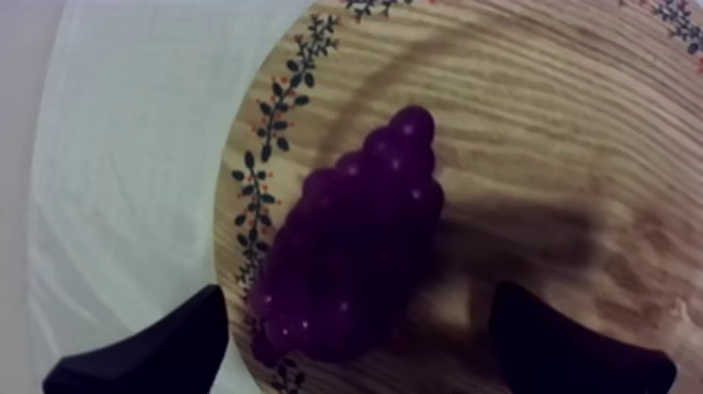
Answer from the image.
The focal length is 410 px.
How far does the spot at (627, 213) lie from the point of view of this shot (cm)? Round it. 17 cm
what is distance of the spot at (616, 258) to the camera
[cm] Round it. 17 cm
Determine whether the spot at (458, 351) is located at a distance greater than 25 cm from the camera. no
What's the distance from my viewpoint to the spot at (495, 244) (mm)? 191 mm
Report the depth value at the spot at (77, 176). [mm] 281 mm
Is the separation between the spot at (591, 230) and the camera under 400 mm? yes
